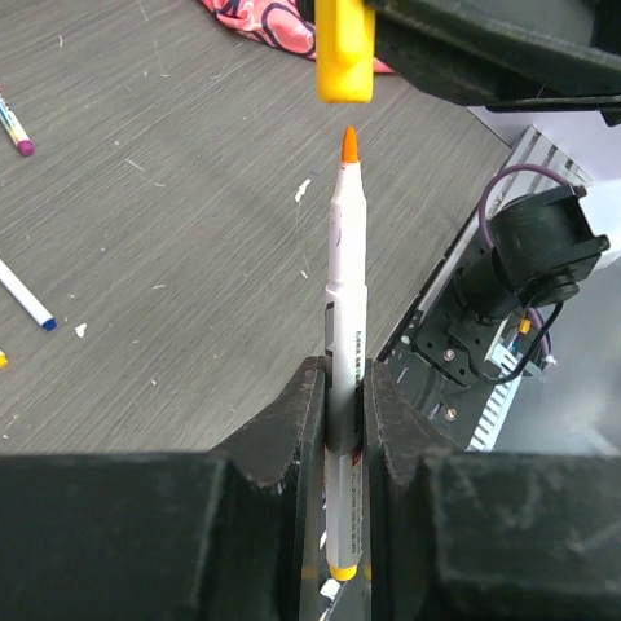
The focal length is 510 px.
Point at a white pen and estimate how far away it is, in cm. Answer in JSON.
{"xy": [348, 207], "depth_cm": 10.9}
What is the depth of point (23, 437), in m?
0.322
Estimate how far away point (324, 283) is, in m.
0.460
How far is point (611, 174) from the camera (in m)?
0.681
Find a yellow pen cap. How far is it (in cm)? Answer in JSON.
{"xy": [344, 22], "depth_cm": 9.1}
